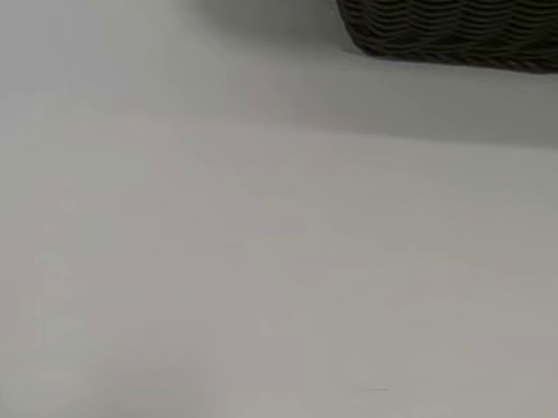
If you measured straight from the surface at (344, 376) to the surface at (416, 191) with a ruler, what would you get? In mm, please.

Estimated: 98 millimetres.

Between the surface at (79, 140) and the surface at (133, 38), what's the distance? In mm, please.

Just about 71 millimetres.

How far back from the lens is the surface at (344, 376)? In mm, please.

The surface at (344, 376) sits about 322 millimetres away.

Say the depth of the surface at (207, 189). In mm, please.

About 376 millimetres.

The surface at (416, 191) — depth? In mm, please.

377 millimetres, roughly.

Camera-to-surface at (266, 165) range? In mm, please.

385 millimetres, roughly.

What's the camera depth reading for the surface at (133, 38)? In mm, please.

Around 434 millimetres.

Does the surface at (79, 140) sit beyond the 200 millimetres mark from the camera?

Yes

